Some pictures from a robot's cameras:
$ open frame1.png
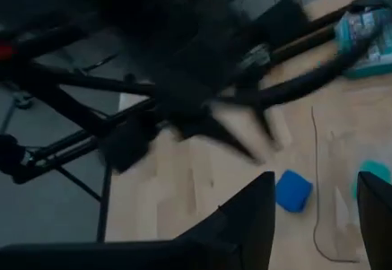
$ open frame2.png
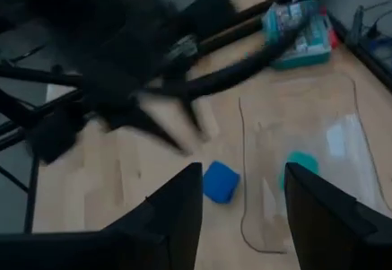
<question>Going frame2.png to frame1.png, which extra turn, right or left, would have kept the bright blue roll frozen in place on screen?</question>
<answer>right</answer>
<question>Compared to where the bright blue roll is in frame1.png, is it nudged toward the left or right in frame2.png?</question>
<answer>left</answer>
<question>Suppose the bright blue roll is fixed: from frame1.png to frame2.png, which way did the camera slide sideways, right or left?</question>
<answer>right</answer>
